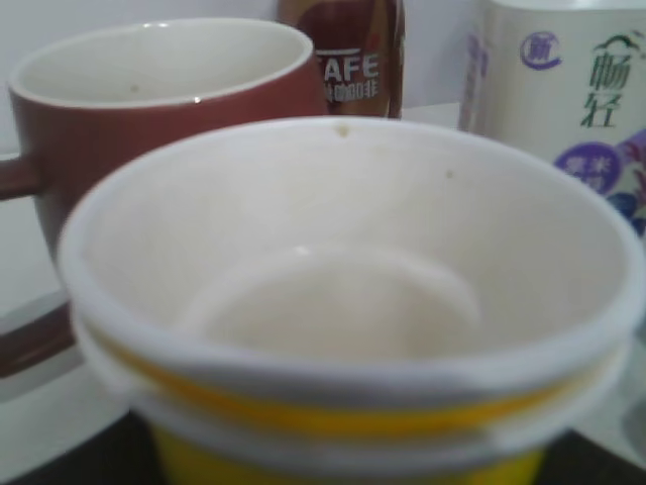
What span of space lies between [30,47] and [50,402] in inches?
8.73

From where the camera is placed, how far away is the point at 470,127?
152mm

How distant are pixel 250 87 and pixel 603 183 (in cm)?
10.1

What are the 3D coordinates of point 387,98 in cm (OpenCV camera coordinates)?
(2.8, -5.6, 21.8)

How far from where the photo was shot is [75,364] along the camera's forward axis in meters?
0.152

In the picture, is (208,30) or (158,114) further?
(208,30)

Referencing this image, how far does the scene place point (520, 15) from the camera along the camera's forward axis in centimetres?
12.4

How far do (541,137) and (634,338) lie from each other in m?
0.069

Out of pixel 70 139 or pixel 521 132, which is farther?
pixel 521 132

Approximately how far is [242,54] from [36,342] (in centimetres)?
10.5

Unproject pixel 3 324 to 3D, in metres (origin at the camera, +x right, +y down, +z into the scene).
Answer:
(-0.108, 0.033, 0.169)

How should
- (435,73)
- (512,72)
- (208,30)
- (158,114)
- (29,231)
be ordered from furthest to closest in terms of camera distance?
(435,73)
(29,231)
(208,30)
(512,72)
(158,114)

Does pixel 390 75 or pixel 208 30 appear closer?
pixel 208 30

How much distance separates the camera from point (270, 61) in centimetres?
15.3

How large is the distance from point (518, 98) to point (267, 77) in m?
0.067

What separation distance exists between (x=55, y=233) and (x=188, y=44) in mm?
77

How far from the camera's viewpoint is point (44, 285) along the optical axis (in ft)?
0.607

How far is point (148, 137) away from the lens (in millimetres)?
105

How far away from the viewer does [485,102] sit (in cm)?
14.1

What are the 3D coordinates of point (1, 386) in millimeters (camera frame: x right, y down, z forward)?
(-94, 47, 147)

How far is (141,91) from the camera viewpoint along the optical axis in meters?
0.164

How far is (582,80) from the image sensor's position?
12.6cm

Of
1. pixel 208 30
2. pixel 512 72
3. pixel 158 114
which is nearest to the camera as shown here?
pixel 158 114
